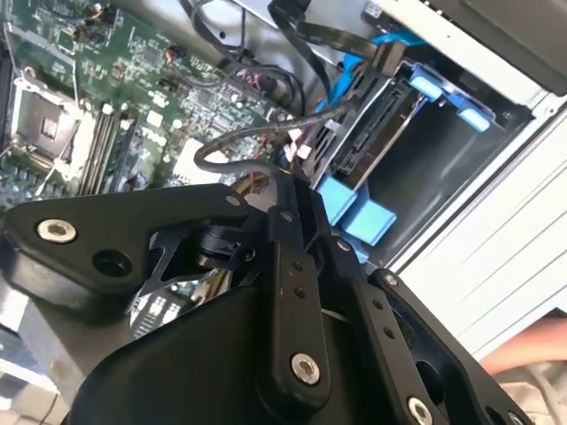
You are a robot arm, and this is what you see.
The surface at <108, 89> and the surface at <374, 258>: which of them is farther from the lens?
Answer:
The surface at <108, 89> is further.
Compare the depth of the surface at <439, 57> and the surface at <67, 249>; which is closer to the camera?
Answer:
Looks like the surface at <67, 249>.
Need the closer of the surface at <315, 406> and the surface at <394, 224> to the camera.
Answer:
Going with the surface at <315, 406>.
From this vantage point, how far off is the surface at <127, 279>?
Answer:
I'd estimate 7cm.
